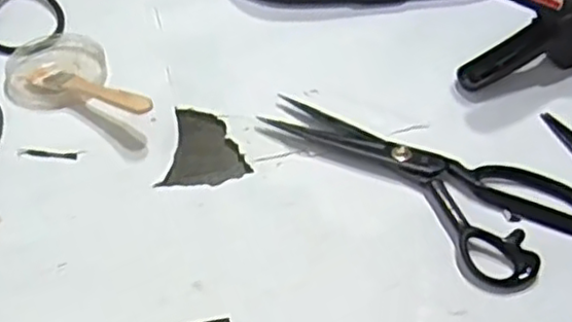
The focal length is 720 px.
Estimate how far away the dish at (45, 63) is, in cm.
64.1
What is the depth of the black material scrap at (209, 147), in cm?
57.6
